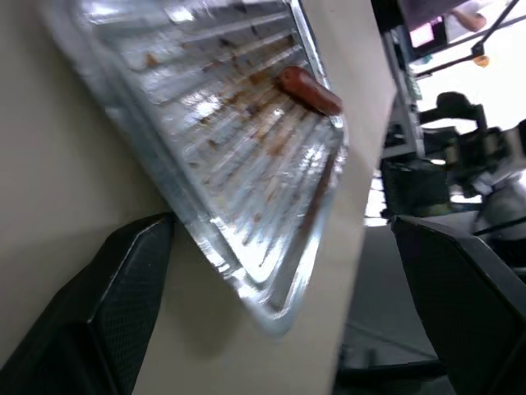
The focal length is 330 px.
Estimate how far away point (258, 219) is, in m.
0.140
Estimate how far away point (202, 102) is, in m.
0.130
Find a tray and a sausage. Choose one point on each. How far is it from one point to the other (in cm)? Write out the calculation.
Tray: at (245, 164), depth ≈ 14.3 cm
Sausage: at (297, 81), depth ≈ 18.8 cm
Gap across the image ≈ 5.9 cm
Depth gap = 18.8 - 14.3 = 4.5 cm
Total distance = sqrt(gap across the image^2 + depth gap^2) = sqrt(5.9^2 + 4.5^2) = 7.4 cm
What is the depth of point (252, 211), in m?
0.139
